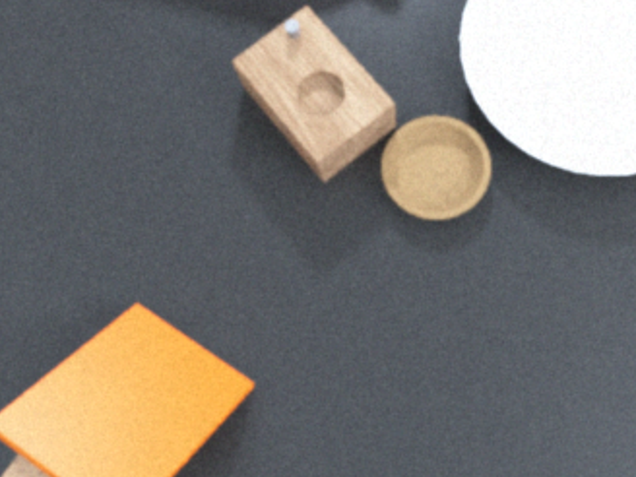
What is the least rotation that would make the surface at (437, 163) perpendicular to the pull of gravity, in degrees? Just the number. 0
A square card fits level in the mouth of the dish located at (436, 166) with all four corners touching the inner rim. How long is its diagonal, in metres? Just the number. 0.053
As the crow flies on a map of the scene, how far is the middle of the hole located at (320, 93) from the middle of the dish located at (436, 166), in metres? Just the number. 0.072
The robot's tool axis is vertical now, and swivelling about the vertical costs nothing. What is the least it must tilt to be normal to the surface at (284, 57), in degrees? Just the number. 0
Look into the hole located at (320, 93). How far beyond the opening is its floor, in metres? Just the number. 0.006
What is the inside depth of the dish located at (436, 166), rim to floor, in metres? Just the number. 0.008
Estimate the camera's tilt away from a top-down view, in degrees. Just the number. 15
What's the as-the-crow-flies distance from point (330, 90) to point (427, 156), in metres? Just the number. 0.067
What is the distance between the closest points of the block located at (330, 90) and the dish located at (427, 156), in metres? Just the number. 0.006
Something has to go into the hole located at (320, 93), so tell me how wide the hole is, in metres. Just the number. 0.027
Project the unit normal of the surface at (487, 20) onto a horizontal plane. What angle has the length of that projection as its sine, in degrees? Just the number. 31
